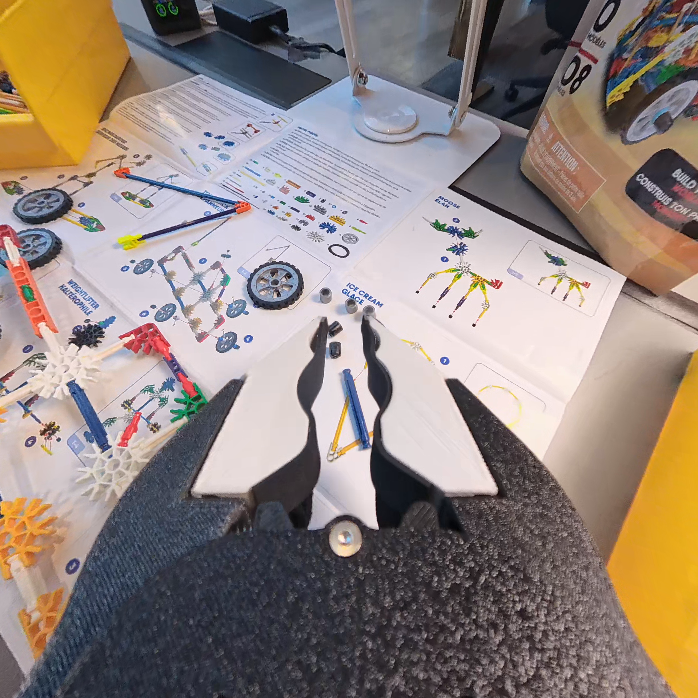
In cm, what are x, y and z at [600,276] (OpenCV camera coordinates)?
(21.2, -6.2, 24.8)

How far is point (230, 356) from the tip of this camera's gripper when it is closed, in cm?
10.8

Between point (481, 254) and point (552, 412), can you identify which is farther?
point (481, 254)

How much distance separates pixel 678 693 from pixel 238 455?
6.41 inches

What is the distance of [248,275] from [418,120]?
0.28 metres

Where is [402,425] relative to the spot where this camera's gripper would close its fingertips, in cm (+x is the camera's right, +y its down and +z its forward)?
(1.4, 3.5, -7.4)

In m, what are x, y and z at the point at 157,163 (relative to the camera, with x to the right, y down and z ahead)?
(-0.205, -0.199, 0.313)

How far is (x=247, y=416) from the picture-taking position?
8.1cm

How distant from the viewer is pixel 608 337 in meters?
0.22

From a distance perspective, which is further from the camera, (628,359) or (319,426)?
(628,359)

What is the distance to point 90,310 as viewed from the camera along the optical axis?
23.1 centimetres

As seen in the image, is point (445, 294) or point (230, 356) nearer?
point (230, 356)

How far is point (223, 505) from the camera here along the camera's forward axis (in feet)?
0.20

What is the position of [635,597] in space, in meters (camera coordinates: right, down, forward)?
(0.129, 0.112, 0.131)

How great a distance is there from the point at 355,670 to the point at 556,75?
44.1 cm

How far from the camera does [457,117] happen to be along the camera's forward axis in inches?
12.41

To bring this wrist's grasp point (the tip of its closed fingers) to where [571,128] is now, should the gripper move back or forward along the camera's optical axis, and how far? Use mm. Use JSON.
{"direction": "forward", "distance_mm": 103}

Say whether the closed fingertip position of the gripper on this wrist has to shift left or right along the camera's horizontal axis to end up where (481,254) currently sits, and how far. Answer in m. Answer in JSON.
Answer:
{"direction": "right", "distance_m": 0.117}

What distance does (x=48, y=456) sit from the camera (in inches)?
7.17

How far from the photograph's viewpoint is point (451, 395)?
8.8 centimetres

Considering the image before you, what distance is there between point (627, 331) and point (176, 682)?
305 millimetres

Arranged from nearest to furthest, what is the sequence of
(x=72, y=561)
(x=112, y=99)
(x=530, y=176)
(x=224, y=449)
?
1. (x=224, y=449)
2. (x=72, y=561)
3. (x=530, y=176)
4. (x=112, y=99)

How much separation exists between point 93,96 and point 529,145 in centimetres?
48.9

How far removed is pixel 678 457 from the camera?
0.531 feet

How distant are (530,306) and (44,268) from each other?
404mm

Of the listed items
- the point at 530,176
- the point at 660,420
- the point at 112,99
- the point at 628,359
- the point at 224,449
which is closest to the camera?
the point at 224,449

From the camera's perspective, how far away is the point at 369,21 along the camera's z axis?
220.2cm
